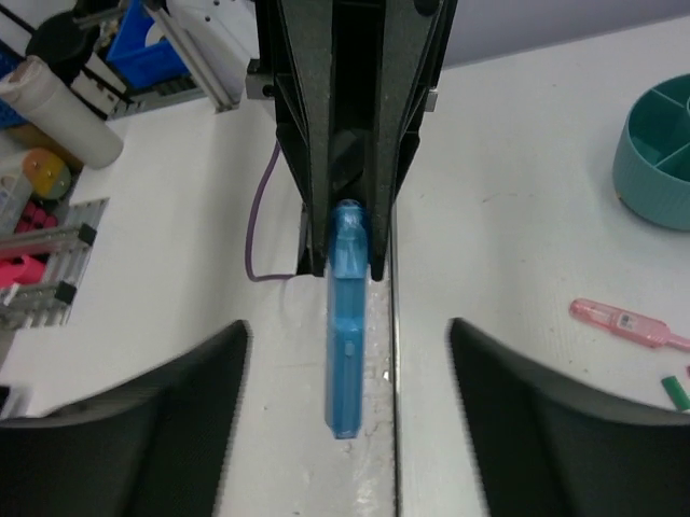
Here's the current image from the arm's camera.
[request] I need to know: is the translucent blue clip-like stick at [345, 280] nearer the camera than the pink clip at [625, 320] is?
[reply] yes
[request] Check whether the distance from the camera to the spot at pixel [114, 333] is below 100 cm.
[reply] yes
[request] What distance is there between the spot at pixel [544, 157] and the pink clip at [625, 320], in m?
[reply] approx 0.232 m
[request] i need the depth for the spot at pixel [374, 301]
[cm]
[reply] Estimated at 51.1 cm.
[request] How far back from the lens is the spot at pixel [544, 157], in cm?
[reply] Estimated at 54.3 cm.
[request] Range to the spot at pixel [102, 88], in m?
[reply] 1.996 m or so.
